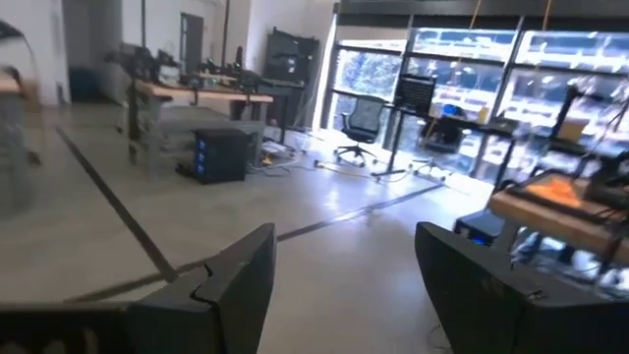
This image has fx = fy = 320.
> Need depth of the surface at (209, 174) from the camera.
Approx. 2.92 m.
> Which lies at a shorter distance from the camera: the surface at (347, 148) or the surface at (577, 105)?
The surface at (577, 105).
> The surface at (124, 145) is less than 5.3 m from camera, true?
Yes.
> What is the depth value of the surface at (77, 69)?
Approx. 4.94 m.
> Tell me if the surface at (305, 227) is nearer to the camera than 4 m.
Yes.
> Measure the straight-line distance from the surface at (77, 69) to the surface at (209, 174).
Approx. 3.81 m.
> How far is the surface at (457, 20) from where the picture was taken?
Approx. 4.09 m.
> How far is it from the surface at (124, 145) over to the surface at (577, 105)?
Approx. 4.58 m.
